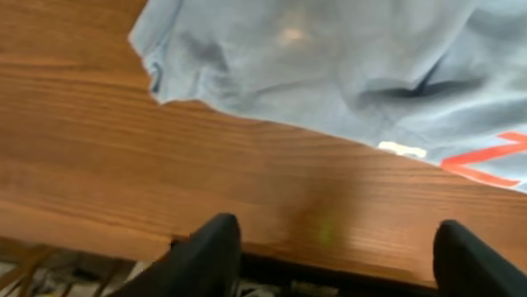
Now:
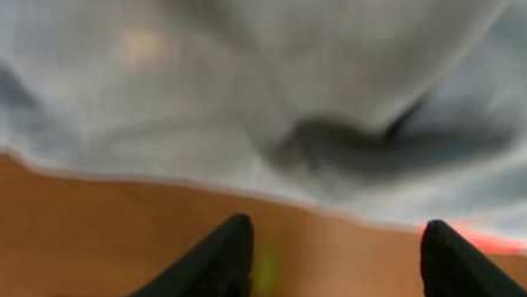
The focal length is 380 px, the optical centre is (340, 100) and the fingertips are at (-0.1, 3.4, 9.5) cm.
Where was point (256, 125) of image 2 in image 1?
[345, 84]
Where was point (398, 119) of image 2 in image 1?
[426, 78]
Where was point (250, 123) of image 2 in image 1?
[341, 83]
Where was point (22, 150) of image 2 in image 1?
[209, 101]
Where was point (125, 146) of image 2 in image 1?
[266, 97]
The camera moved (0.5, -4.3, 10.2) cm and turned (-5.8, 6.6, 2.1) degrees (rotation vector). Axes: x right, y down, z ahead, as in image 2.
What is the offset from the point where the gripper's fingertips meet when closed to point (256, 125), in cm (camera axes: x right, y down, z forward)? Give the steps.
Same point in image 1: (345, 84)
Lens distortion: small
Corrected for the turn = (345, 84) rotated by (5.8, -6.6, -2.1) degrees = (300, 46)
Disparity in y = 46 - 125 = -79 px
Pixels from centre = 46 - 100 = -54 px
Depth = (focal length * move down - pixels from centre * move ahead) / disparity = (380 * (-4.3) - (-54) * 10.2) / (-79) = (-1634 - (-550.8)) / (-79) = -1083.2 / (-79) = 13.7 cm
Right of the camera = (x - centre x) * depth / focal length = (256 - 340) * 13.7 / 380 = -3.0 cm
Down from the camera = (y - centre y) * depth / focal length = (125 - 100) * 13.7 / 380 = 0.9 cm
Offset = (right, down, depth) - fingertips = (-3.0, 0.9, 13.7) - (-0.1, 3.4, 9.5) = (-2.9, -2.5, 4.2) cm
If I closed now, would that point be between the fingertips? no
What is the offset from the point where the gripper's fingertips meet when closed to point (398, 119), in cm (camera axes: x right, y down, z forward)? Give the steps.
Same point in image 1: (426, 78)
Lens distortion: small
Corrected for the turn = (426, 78) rotated by (5.8, -6.6, -2.1) degrees = (380, 37)
Disparity in y = 37 - 119 = -82 px
Pixels from centre = 37 - 100 = -63 px
Depth = (focal length * move down - pixels from centre * move ahead) / disparity = (380 * (-4.3) - (-63) * 10.2) / (-82) = (-1634 - (-642.6)) / (-82) = -991.4 / (-82) = 12.1 cm
Right of the camera = (x - centre x) * depth / focal length = (398 - 340) * 12.1 / 380 = 1.8 cm
Down from the camera = (y - centre y) * depth / focal length = (119 - 100) * 12.1 / 380 = 0.6 cm
Offset = (right, down, depth) - fingertips = (1.8, 0.6, 12.1) - (-0.1, 3.4, 9.5) = (1.9, -2.8, 2.6) cm
If I closed now, would that point be between the fingertips? no
